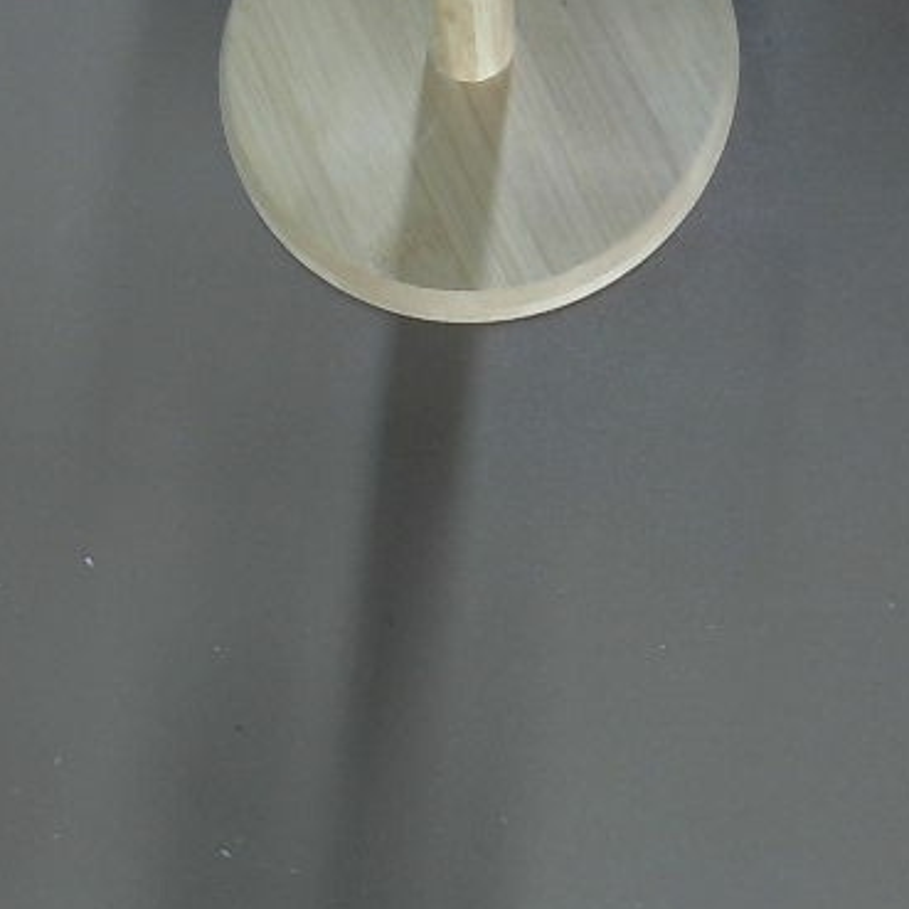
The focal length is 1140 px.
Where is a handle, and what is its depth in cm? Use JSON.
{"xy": [474, 45], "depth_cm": 31.3}
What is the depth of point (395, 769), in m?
0.318
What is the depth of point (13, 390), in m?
0.340
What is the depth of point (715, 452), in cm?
32.1
